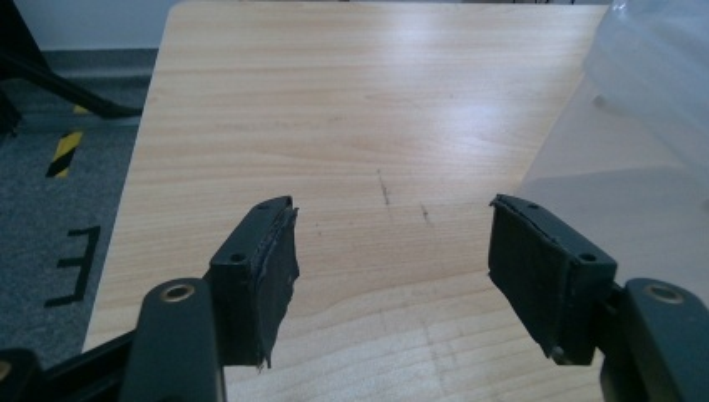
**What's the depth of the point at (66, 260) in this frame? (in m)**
0.813

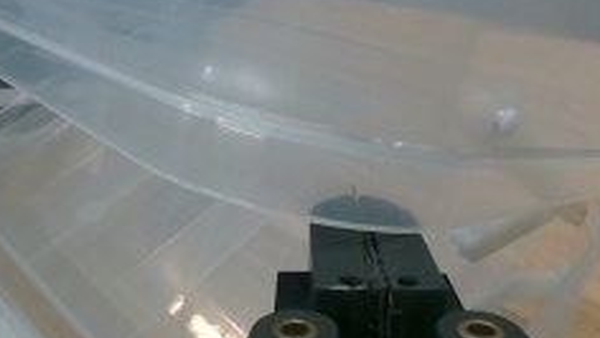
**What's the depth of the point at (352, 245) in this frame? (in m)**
0.095

